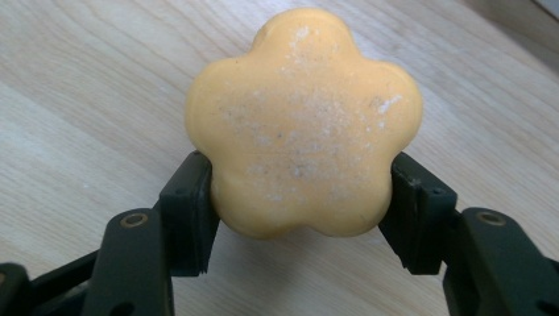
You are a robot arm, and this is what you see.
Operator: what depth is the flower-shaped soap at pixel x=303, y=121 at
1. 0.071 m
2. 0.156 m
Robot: 1
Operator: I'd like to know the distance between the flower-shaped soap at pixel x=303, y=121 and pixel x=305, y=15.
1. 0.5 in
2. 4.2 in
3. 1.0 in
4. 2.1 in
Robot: 3
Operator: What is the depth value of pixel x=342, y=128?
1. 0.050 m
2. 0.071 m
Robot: 2
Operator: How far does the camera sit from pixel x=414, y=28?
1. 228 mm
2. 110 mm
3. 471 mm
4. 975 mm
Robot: 2
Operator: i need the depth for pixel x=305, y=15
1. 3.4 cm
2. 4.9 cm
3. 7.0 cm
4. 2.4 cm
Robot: 3
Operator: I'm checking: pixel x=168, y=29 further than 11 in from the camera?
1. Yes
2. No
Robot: 2
